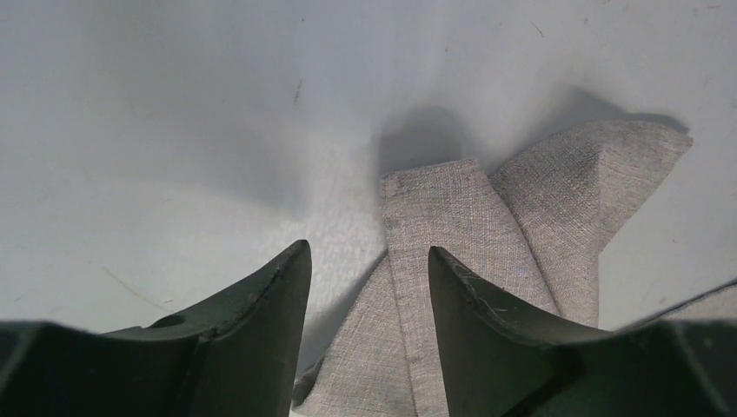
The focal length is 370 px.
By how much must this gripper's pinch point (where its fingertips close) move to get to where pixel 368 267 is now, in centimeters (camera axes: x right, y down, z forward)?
(0.0, 0.9, 2.9)

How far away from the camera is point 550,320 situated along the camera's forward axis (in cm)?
7.6

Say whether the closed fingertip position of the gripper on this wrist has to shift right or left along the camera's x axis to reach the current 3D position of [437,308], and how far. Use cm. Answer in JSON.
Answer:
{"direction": "right", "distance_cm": 2.4}

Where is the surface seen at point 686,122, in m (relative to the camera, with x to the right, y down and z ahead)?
(0.145, -0.040, 0.170)

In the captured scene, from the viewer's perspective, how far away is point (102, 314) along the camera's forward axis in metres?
0.16

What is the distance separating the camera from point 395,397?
22.1cm

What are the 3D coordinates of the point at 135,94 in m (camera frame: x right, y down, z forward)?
(-0.077, -0.038, 0.121)

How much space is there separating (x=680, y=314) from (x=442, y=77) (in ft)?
0.81

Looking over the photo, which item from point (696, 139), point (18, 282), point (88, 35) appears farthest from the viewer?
point (696, 139)

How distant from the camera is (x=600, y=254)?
206 mm

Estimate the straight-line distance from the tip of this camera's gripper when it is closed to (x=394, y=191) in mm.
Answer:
29

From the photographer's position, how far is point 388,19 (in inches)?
4.87

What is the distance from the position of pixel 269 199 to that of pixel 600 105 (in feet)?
0.47

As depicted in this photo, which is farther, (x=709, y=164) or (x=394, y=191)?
(x=709, y=164)

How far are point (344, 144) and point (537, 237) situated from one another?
9.8cm

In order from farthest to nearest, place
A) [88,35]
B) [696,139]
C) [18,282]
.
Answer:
[696,139] > [18,282] > [88,35]

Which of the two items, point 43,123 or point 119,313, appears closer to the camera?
point 43,123

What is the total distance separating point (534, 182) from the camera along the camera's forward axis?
0.16m

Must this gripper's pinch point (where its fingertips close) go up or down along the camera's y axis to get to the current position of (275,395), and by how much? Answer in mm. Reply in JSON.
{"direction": "down", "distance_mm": 32}

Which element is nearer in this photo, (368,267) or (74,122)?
(74,122)

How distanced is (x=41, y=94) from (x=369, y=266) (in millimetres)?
136

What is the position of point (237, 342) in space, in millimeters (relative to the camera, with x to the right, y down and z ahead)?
(-25, 25, 71)

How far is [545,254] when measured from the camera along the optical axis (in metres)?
0.18

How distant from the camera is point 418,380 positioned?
22.7cm

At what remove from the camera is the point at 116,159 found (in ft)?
0.43

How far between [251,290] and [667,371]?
85 mm

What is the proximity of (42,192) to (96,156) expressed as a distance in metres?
0.03
